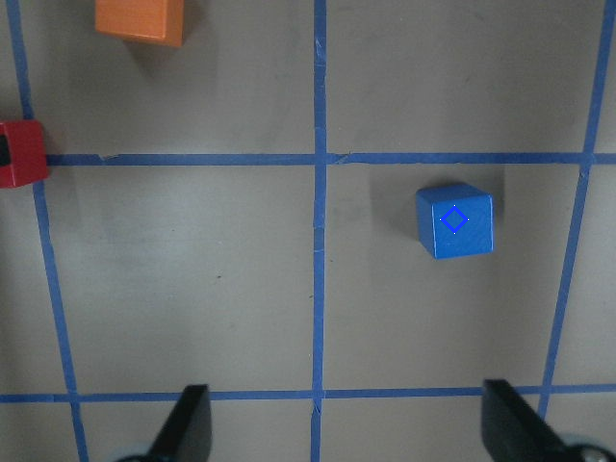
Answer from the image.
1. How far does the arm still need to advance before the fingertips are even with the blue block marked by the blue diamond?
20.3 centimeters
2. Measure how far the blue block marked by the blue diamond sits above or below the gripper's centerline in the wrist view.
up: 4.4 centimeters
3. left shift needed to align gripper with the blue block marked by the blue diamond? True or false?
false
